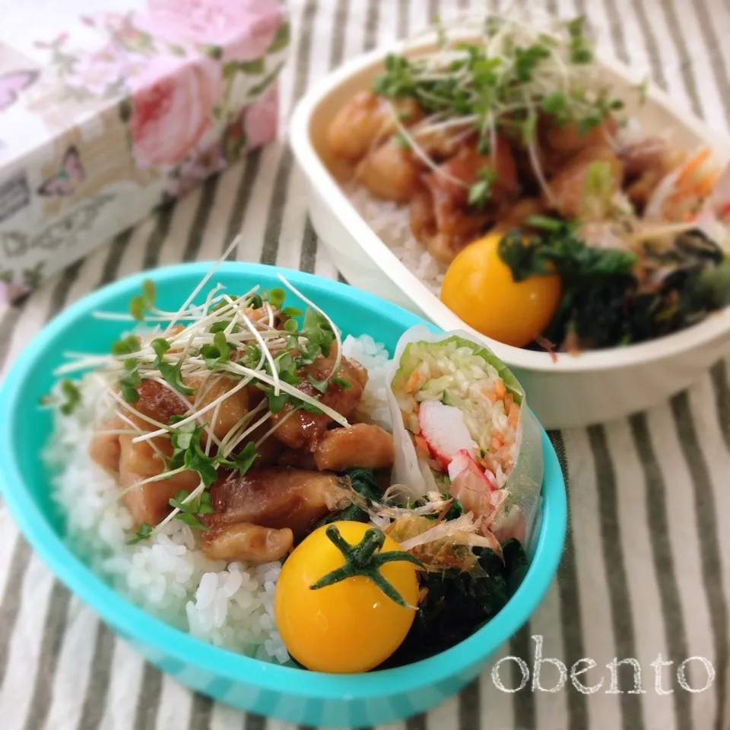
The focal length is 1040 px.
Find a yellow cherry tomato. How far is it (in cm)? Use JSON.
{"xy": [342, 604], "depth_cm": 22.3}
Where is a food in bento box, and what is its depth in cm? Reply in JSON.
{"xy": [295, 480], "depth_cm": 25.3}
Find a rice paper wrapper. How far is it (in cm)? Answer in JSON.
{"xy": [525, 443], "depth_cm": 25.0}
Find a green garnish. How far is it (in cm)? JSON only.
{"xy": [499, 86], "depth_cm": 33.2}
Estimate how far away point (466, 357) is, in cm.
25.5
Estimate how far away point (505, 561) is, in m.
0.249
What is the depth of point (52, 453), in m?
0.260
